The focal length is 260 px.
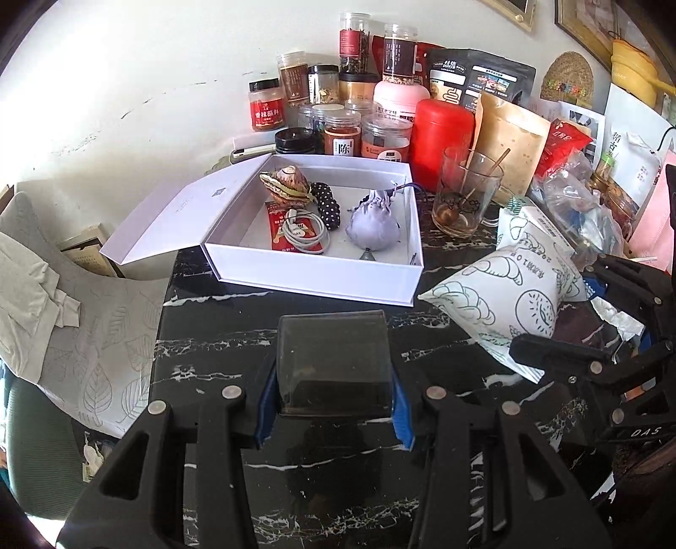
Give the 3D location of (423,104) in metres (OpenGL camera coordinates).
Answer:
(0.143, 0.271, -0.338)

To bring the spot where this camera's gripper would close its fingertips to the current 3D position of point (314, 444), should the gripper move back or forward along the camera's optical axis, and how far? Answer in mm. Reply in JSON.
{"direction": "forward", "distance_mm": 51}

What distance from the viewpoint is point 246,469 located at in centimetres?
16.2

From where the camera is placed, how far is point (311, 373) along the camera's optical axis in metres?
0.089

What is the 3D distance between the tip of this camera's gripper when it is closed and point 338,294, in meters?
0.148

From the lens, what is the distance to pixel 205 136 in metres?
0.488

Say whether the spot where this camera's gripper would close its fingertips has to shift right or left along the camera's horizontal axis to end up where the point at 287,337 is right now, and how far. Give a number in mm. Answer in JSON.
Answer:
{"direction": "left", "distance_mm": 18}

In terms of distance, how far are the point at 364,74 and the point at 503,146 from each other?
298 millimetres

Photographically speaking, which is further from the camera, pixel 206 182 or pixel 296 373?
pixel 206 182

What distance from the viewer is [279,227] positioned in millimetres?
337

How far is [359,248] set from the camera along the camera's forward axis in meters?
0.324

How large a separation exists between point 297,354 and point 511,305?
4.05 inches

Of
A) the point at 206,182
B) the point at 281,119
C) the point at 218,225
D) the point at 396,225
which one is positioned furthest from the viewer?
the point at 281,119

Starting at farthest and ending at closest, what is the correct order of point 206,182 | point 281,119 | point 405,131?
point 281,119 > point 206,182 > point 405,131

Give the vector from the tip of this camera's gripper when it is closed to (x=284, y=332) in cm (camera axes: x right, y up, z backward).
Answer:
(-1.9, 1.1, 3.2)

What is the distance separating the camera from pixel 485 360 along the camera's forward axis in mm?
226

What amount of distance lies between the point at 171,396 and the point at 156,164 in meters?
0.571

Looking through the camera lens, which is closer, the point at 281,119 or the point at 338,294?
the point at 338,294

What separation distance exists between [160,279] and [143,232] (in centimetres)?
44.4

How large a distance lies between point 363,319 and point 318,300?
0.179m

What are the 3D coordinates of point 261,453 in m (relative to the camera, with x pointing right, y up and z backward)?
(-0.061, -0.153, -0.173)

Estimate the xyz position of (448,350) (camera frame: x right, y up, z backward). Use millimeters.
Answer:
(115, -79, -236)

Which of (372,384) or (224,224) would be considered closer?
(372,384)

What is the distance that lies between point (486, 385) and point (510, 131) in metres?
0.368

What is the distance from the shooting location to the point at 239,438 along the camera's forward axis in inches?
2.40

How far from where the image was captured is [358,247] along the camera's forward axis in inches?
12.79

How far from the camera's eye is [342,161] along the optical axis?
0.391m
